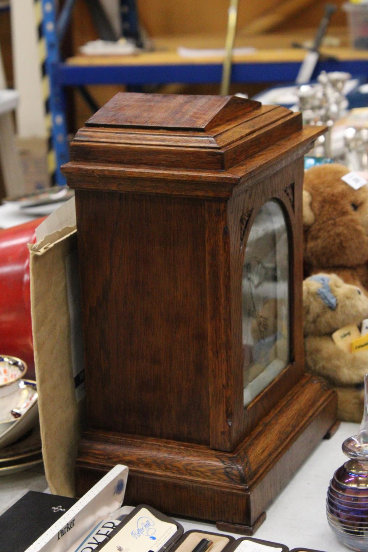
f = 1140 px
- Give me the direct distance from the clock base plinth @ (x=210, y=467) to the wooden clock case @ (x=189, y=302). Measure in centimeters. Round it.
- Estimated: 16 centimeters.
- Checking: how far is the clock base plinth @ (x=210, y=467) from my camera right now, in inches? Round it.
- Approximately 43 inches.
